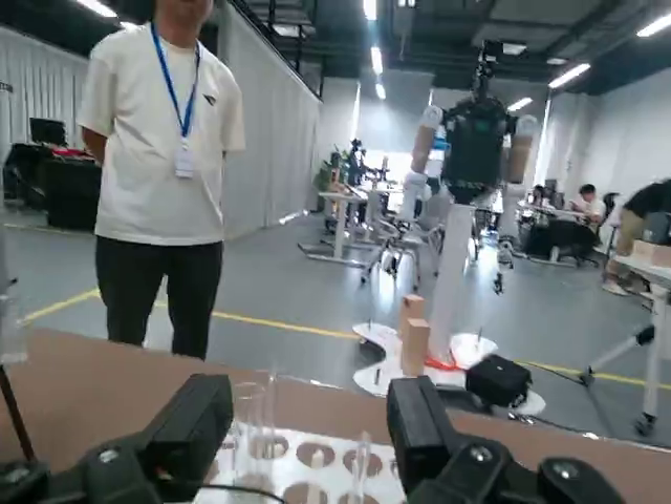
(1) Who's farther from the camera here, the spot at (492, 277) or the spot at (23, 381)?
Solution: spot at (492, 277)
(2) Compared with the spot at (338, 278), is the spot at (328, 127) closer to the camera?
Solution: no
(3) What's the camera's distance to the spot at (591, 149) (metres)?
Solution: 6.93
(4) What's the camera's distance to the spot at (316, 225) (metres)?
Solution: 7.23
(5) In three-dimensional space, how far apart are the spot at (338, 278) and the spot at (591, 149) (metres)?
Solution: 5.70
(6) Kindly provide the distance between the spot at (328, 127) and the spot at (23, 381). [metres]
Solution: 7.11
